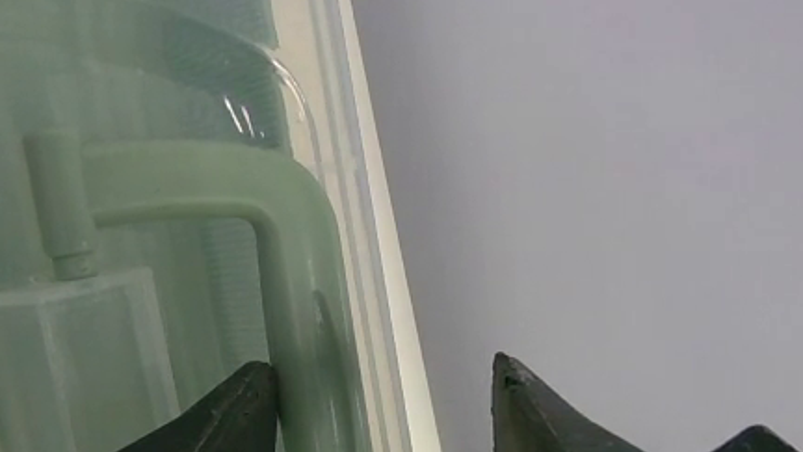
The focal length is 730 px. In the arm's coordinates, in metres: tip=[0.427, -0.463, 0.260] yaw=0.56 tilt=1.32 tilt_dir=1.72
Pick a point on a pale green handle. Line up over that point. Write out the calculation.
Pale green handle: at (303, 395)
Where the gripper would land: (335, 373)
Offset right in the image: about -0.007 m
Offset up in the image: about -0.005 m
Image right, in the arm's axes = (cos(yaw), sin(yaw)) = (cos(0.56), sin(0.56)) = (0.847, 0.531)
Image up, in the arm's axes = (-sin(yaw), cos(yaw)) = (-0.531, 0.847)
Move = offset right * image right + offset up * image up = -0.007 * (0.847, 0.531) + (-0.005) * (-0.531, 0.847) = (-0.003, -0.008) m
Goal = tip + move = (0.427, -0.463) + (-0.003, -0.008) = (0.424, -0.471) m
Length of the move = sqrt((-0.003)^2 + (-0.008)^2) = 0.009 m
Lined up already (within 0.02 m)? 0.009 < 0.02, so yes
